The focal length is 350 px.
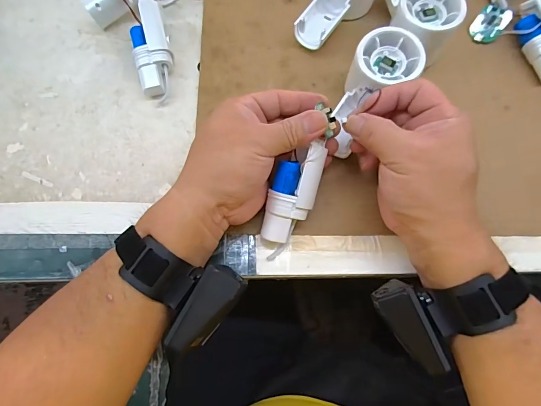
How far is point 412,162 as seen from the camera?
0.249m

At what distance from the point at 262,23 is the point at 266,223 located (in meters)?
0.230

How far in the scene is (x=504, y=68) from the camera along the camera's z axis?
37.4cm

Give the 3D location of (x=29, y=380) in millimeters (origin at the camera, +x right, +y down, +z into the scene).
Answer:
(-155, 114, 218)

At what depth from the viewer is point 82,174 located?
334 mm

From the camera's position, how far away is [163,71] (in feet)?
1.154

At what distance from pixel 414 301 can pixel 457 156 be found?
0.109 metres

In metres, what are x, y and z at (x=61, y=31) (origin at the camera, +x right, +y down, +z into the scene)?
(-0.234, -0.192, 0.380)

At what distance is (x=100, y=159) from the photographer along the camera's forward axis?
0.339 m

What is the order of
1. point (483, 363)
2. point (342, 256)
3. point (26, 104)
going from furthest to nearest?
point (26, 104), point (342, 256), point (483, 363)

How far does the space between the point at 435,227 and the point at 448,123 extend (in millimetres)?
74

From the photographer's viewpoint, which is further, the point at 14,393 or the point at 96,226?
the point at 96,226

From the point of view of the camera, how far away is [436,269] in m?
0.267

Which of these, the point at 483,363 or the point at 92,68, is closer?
the point at 483,363

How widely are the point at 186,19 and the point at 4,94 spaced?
210 millimetres

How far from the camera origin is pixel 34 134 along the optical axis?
34.4 centimetres

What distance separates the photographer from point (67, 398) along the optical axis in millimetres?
228

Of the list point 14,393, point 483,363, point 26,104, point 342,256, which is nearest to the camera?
point 14,393

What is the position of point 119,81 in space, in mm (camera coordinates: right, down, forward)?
(-160, -128, 364)

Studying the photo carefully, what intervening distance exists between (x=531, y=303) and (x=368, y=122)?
0.547ft

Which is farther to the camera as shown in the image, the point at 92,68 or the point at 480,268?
the point at 92,68

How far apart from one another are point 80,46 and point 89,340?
312 mm

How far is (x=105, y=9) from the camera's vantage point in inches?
14.11
